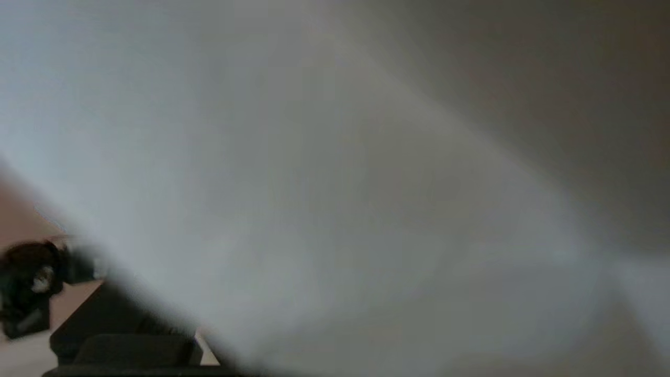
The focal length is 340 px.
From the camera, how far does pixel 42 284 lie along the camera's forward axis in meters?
0.610

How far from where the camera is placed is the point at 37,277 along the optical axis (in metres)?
0.609
